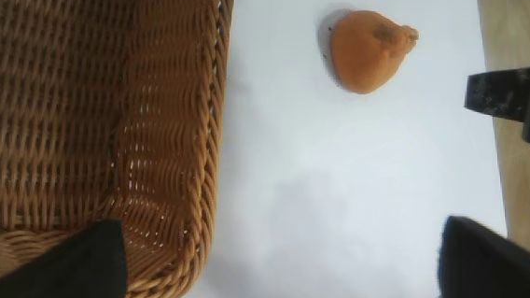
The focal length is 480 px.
[request] Which lies at a shorter distance from the camera: the orange or the basket? Tell me briefly.
[reply] The basket is the nearer one.
[request] Looking at the picture, what's the actual width of the orange? Tell me briefly.
[reply] 0.071 metres
[request] Give me the direct distance from the orange at (367, 47) to the basket at (106, 108). Tell me briefly.
[reply] About 0.249 metres apart.
